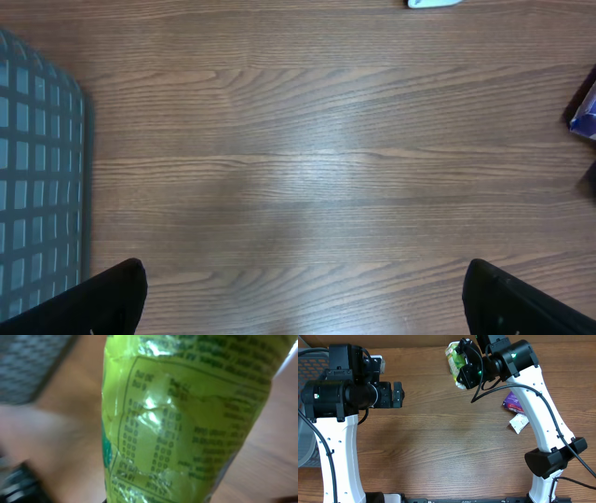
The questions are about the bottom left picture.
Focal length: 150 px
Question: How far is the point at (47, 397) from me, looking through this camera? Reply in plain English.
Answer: The depth of the point at (47, 397) is 52.5 cm.

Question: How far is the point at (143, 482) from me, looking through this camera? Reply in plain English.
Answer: The depth of the point at (143, 482) is 6.5 cm.

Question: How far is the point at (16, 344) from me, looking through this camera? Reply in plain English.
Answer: The depth of the point at (16, 344) is 38.9 cm.

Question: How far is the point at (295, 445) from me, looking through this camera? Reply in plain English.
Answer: The depth of the point at (295, 445) is 30.1 cm.

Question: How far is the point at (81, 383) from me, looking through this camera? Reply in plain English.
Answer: The depth of the point at (81, 383) is 48.7 cm.

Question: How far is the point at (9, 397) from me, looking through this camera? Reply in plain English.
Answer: The depth of the point at (9, 397) is 46.1 cm.

